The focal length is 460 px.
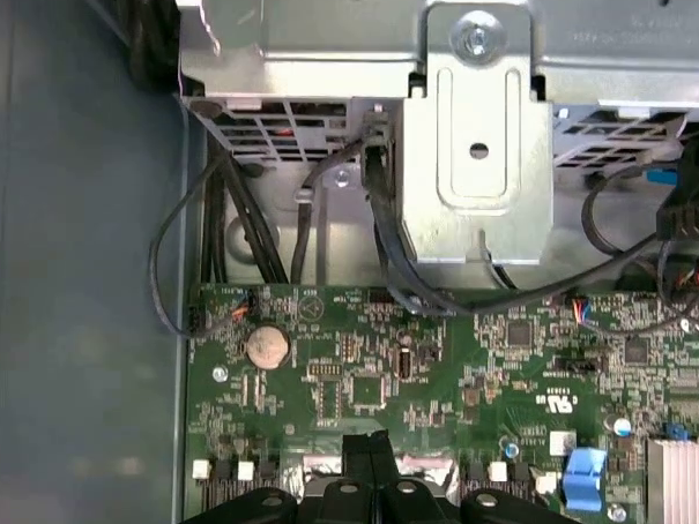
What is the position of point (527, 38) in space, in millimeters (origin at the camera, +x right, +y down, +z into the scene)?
(57, -72, 148)

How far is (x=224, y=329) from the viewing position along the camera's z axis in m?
0.224

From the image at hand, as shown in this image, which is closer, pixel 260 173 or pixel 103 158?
pixel 103 158

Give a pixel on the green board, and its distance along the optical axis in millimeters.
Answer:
(437, 376), 225 millimeters

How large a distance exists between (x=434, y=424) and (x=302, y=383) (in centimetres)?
6.8

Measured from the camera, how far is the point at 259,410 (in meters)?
0.222

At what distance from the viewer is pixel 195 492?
218 mm

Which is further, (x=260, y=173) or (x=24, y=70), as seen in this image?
(x=260, y=173)

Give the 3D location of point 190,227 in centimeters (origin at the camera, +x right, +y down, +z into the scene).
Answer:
(-8.0, -1.7, 22.8)

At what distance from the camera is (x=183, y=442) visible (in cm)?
22.1

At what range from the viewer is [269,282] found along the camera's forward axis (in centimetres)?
23.4

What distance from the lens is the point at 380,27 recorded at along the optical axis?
14.8cm

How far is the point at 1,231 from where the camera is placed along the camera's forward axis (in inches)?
4.15

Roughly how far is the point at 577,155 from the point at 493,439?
0.141 meters

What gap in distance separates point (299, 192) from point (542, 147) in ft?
0.416

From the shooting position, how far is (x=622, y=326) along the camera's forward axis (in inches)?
8.92

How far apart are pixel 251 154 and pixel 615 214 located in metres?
0.191

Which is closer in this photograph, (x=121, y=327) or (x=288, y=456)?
(x=121, y=327)
